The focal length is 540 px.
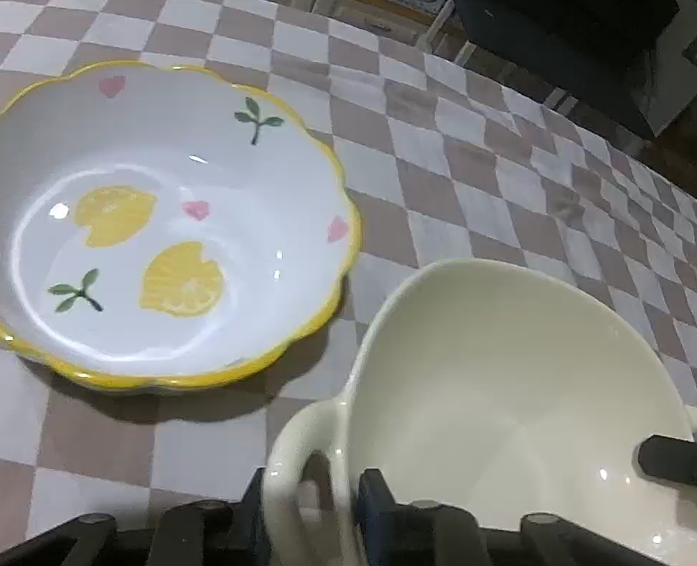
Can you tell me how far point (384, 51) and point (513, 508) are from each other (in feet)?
1.091

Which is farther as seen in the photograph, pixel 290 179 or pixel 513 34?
pixel 513 34

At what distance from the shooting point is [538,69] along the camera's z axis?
156.7 cm

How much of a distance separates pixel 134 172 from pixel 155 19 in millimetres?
158

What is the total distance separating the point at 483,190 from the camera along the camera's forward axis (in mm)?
332

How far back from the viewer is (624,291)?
34.5cm

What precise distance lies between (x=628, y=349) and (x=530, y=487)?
69mm

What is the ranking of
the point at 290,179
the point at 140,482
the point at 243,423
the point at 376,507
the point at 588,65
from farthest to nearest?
the point at 588,65 → the point at 290,179 → the point at 243,423 → the point at 140,482 → the point at 376,507

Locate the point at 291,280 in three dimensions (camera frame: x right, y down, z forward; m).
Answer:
(-0.022, -0.001, 0.207)

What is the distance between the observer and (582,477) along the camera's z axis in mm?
195

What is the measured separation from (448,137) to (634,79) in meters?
2.108

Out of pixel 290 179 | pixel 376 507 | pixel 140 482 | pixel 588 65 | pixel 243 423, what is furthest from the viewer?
pixel 588 65

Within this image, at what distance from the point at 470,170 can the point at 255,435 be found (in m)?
0.228

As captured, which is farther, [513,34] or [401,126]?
[513,34]

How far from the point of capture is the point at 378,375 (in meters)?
0.172

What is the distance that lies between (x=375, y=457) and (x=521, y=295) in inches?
3.33

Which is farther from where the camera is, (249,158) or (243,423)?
(249,158)

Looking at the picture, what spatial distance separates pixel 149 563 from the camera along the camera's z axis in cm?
7.0

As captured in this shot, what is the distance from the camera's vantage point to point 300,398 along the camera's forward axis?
0.201m

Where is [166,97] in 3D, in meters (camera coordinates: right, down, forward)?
(-0.079, -0.085, 0.221)

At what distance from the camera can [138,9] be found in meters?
0.309

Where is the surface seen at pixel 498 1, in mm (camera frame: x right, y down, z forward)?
(545, -1033, 1702)

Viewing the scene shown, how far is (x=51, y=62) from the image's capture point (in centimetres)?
25.4
